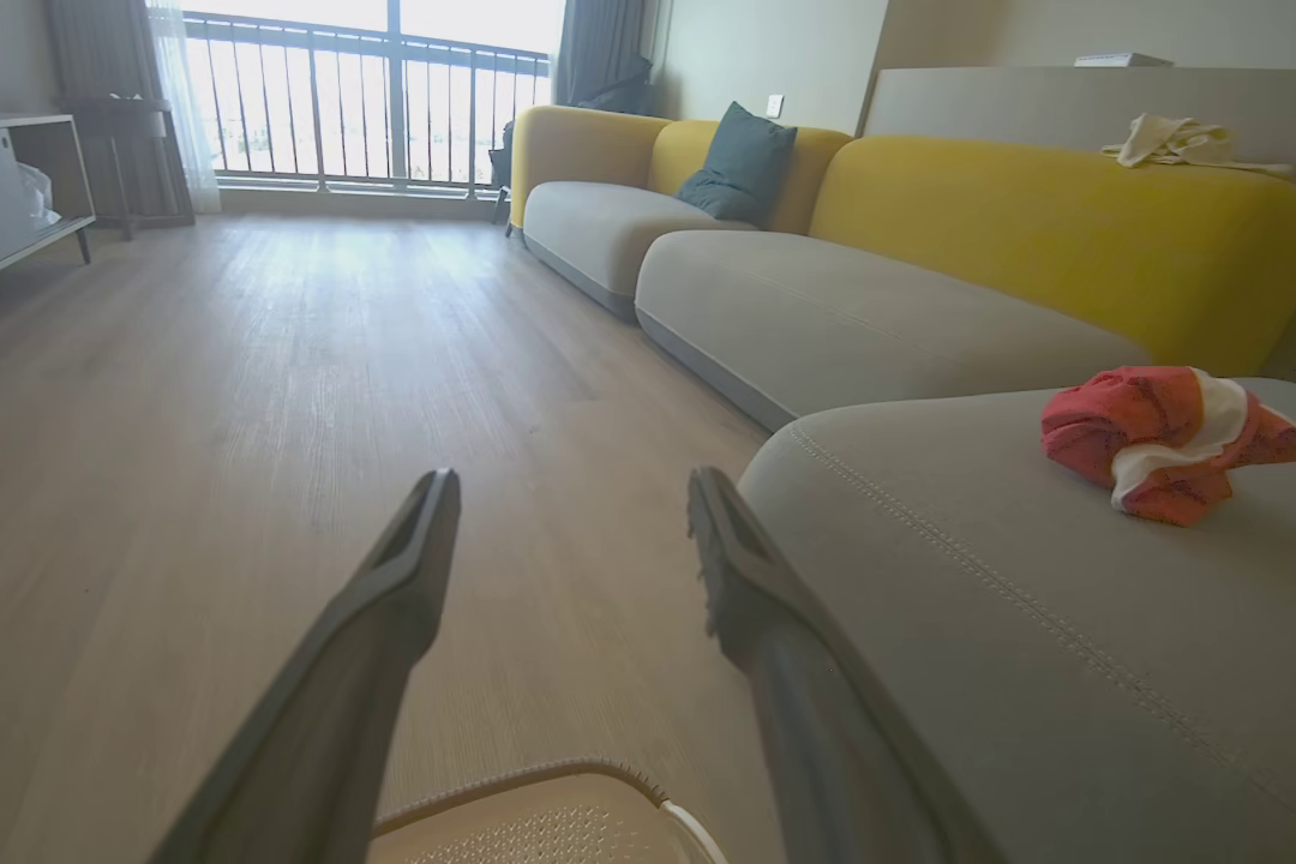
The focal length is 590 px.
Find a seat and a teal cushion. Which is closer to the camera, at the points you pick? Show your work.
Seat: pixel (967, 575), depth ≈ 43.3 cm
Teal cushion: pixel (745, 169), depth ≈ 180.2 cm
Depths: 43.3 < 180.2
Closer to the camera: seat
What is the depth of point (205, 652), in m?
0.69
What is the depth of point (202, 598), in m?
0.76
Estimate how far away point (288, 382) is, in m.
1.32
